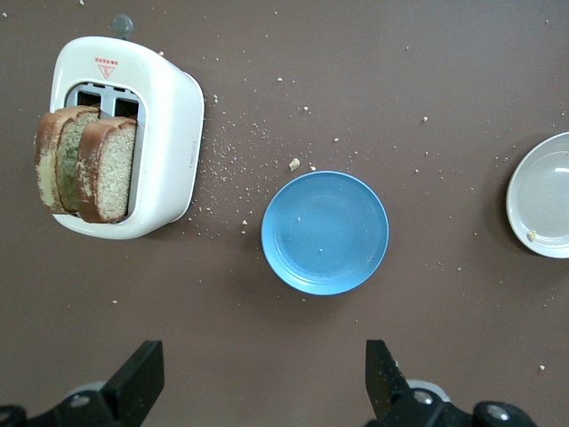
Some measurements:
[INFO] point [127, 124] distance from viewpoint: 35.6 cm.
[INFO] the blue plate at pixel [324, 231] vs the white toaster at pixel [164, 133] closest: The white toaster.
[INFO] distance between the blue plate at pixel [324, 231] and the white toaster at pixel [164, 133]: 28.4 cm.
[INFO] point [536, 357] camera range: 59.8 cm.
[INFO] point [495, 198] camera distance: 54.7 cm.
